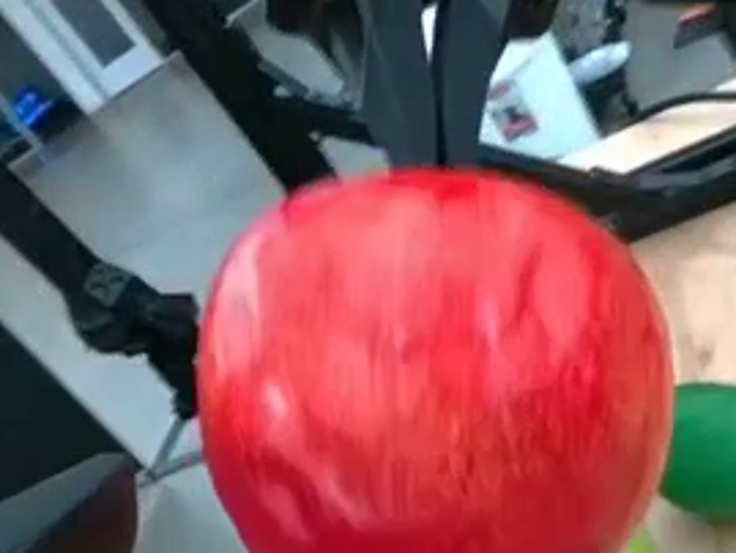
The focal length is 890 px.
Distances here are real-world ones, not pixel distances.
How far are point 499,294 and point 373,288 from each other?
0.017m

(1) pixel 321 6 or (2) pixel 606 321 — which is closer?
(2) pixel 606 321

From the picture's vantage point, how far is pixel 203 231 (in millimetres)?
3873

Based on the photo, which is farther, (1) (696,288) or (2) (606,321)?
(1) (696,288)

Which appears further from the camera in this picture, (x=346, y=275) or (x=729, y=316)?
(x=729, y=316)

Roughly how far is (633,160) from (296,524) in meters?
0.693

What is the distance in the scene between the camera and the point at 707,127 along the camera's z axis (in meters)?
0.725

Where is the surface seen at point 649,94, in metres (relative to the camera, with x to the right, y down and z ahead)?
(0.851, -0.545, 2.709)

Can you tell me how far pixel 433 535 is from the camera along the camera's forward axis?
0.116 metres

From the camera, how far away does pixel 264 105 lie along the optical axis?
26.40 inches

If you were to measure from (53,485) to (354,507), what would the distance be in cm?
4.1

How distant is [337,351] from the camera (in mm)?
119

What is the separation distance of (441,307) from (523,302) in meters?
0.011

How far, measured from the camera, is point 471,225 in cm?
12.3

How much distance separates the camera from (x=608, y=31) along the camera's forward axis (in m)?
2.959

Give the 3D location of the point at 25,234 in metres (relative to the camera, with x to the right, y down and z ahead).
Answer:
(-0.301, -0.036, 0.784)

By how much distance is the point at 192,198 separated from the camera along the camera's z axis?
428.7cm

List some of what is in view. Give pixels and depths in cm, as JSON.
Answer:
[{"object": "apple", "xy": [436, 395], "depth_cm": 11.4}]
